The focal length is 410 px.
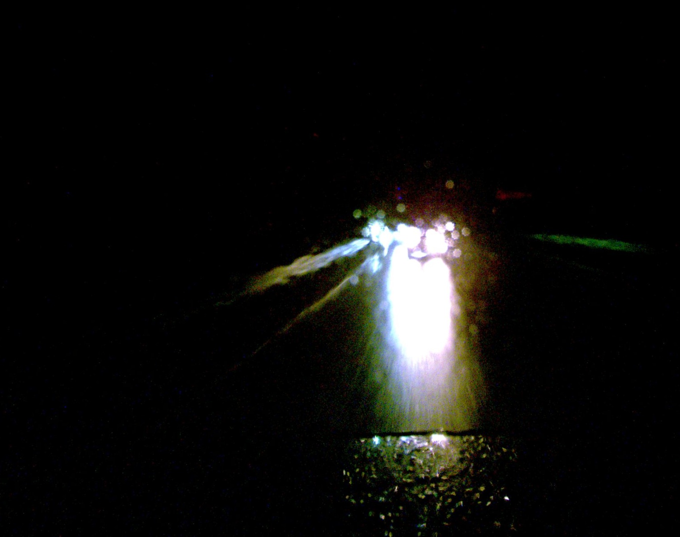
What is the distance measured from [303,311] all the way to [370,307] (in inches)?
52.7

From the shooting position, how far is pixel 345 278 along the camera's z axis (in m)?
12.8

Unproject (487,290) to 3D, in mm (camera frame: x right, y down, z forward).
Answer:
(3539, 565, 9616)

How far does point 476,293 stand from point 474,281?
78.1 inches

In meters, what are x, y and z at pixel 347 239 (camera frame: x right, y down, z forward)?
(0.73, -2.99, 42.73)

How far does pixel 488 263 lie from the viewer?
49.8ft

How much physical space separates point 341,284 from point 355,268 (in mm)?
3885

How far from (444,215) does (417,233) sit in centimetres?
184

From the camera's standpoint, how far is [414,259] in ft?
62.7

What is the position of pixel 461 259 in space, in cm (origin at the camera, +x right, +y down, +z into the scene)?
(534, -37, 1767)

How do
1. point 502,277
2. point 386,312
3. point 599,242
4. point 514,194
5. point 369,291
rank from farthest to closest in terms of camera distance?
point 514,194 → point 599,242 → point 502,277 → point 369,291 → point 386,312

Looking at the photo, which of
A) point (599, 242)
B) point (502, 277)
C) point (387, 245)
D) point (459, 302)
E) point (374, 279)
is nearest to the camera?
point (459, 302)

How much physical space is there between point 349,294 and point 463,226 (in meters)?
65.0

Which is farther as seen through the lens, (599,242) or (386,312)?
(599,242)

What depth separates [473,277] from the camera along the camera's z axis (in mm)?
11846

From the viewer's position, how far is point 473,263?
15533mm

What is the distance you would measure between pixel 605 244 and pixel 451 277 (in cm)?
631

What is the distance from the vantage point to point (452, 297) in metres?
9.00

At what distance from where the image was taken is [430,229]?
2167 cm

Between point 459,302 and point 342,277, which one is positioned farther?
point 342,277

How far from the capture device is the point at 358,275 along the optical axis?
1393 centimetres

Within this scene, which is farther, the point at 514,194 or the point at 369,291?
the point at 514,194

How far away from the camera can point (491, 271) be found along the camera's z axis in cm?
1298
